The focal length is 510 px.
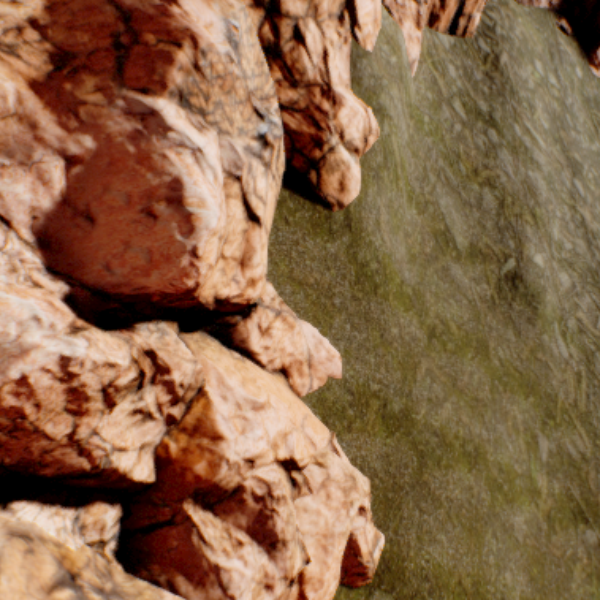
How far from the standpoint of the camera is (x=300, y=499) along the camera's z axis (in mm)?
9989

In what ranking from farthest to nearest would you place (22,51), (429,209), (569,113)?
(569,113) → (429,209) → (22,51)

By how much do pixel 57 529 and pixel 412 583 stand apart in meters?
7.75

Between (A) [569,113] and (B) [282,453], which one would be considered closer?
(B) [282,453]

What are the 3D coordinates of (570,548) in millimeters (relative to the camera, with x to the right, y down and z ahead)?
(8735, 8052, 14839)

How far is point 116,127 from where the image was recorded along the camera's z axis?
7395 millimetres

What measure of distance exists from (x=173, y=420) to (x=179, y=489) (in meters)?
1.13

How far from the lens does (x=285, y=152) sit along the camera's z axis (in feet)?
40.4

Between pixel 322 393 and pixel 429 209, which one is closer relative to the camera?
pixel 322 393

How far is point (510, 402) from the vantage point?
1564cm

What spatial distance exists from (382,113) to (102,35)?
8.72 meters

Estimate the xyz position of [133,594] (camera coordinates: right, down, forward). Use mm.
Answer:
(-2293, 4197, 7449)

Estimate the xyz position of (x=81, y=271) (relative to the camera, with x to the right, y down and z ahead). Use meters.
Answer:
(-2.71, -0.34, 7.02)

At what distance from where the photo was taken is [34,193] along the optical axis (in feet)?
22.9

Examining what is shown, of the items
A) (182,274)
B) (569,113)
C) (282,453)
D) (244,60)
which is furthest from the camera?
(569,113)

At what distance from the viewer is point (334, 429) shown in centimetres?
1150

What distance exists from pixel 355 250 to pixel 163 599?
339 inches

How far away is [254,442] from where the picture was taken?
351 inches

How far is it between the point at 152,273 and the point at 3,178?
2017 mm

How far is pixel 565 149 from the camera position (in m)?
24.6

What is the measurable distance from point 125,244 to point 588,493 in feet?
56.3

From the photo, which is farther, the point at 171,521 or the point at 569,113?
the point at 569,113

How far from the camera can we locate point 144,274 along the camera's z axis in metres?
7.00
